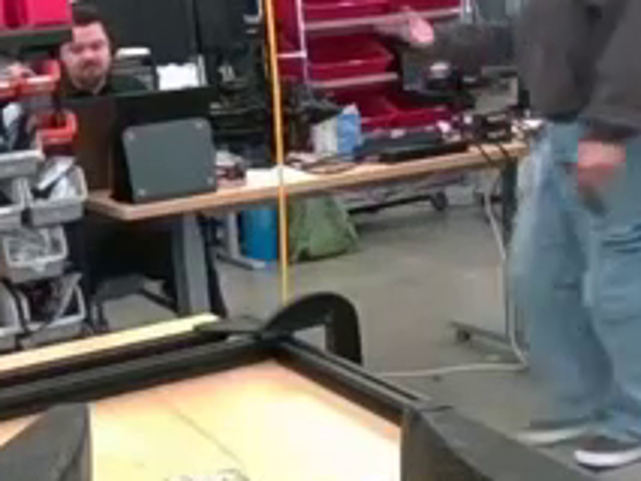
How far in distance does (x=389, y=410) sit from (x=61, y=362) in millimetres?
299

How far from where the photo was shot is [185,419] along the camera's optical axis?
73.0 centimetres

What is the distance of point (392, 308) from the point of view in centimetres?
426.6

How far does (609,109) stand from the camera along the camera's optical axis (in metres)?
2.259

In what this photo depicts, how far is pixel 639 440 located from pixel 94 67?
5.569 ft

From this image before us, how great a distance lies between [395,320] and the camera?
13.320ft

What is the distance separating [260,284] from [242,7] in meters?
1.840

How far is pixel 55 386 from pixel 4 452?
0.712 meters

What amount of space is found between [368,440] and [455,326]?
3.228 m

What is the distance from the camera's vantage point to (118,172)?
97.55 inches

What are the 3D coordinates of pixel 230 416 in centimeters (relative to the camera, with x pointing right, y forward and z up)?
(-6.9, 72.6, -13.2)

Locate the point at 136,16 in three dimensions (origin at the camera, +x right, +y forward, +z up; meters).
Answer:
(-0.996, 5.198, 1.205)

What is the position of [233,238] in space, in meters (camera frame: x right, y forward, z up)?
(-0.458, 4.965, 0.006)

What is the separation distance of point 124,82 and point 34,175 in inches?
14.58

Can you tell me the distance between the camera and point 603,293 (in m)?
2.480

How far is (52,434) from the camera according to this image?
0.091 m

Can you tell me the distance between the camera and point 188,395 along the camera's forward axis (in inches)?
30.48

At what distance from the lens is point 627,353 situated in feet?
8.332
